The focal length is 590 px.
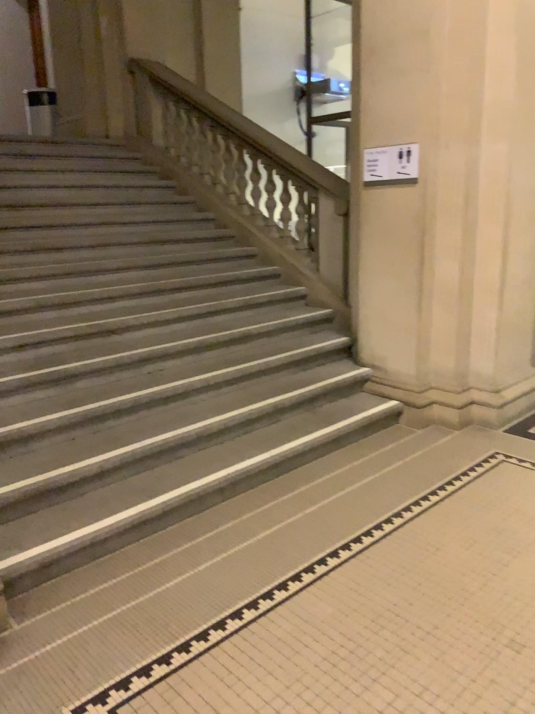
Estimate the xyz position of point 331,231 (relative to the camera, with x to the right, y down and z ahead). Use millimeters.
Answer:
(540, -972, 4898)

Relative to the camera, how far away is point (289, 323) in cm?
461

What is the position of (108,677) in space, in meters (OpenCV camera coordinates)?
(-0.51, 1.06, 1.92)

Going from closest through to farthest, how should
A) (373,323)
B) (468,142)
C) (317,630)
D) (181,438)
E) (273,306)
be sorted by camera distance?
(317,630), (181,438), (468,142), (373,323), (273,306)

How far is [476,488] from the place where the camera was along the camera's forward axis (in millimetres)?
3143

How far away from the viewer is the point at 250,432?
11.4 feet

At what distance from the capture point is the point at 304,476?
10.9 feet

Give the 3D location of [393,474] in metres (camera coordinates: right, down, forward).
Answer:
(0.71, 0.70, 3.32)

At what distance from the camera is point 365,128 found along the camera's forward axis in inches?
155

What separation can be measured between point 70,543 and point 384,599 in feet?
4.30

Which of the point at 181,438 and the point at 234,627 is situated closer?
the point at 234,627

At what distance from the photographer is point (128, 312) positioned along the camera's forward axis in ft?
13.5

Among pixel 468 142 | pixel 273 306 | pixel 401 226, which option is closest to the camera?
pixel 468 142

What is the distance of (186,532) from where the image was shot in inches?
109

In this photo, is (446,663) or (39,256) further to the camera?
(39,256)

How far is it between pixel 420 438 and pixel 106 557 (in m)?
2.10

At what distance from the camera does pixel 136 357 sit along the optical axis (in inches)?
148

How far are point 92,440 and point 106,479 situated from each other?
0.84 ft

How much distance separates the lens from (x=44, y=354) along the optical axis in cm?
352

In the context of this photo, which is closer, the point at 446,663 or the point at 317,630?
the point at 446,663

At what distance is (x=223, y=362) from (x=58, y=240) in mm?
1728

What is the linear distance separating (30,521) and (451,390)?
2.72 metres

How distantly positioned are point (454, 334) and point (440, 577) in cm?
193
